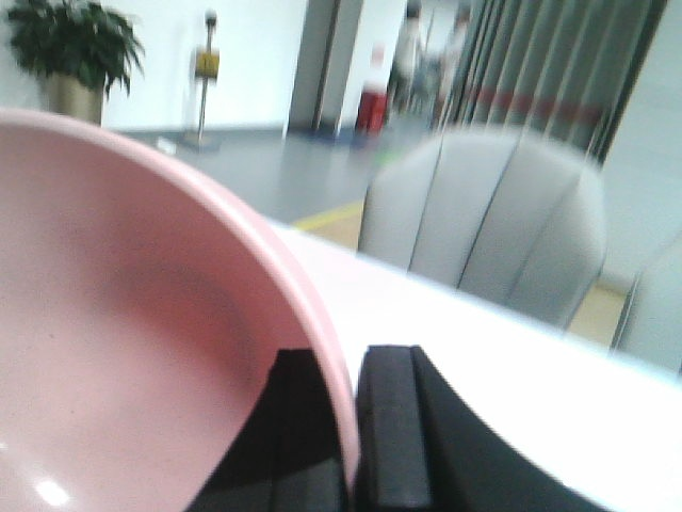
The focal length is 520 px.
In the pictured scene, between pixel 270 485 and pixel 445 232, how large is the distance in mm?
1088

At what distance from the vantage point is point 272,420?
3.43 inches

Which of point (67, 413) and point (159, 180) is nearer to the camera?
point (159, 180)

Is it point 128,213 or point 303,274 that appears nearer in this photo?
point 303,274

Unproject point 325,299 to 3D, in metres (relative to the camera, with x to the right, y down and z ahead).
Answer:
(-0.014, 0.064, 0.608)

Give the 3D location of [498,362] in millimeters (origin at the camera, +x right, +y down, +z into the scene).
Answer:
(168, 124, 551)

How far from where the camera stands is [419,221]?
3.717ft

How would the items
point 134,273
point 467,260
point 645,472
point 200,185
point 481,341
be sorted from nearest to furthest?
point 200,185, point 134,273, point 645,472, point 481,341, point 467,260

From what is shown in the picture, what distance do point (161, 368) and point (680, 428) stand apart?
53.1 centimetres

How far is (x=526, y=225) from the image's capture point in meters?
1.046

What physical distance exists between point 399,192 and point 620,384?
628 mm

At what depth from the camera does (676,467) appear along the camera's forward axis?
0.446 m

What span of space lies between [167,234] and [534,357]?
1.719ft

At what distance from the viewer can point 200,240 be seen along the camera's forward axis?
128mm

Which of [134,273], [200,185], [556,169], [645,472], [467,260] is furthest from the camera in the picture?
[467,260]

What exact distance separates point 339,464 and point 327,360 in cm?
1.7

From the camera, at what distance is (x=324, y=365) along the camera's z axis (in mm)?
90

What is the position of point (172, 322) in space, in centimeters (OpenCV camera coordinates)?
(-4.6, 2.2, 14.6)

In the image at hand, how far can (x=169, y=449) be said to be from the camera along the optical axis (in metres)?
0.146

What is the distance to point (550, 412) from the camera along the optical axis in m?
0.487

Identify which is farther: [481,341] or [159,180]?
[481,341]

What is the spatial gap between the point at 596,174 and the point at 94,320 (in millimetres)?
1057

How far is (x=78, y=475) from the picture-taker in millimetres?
144
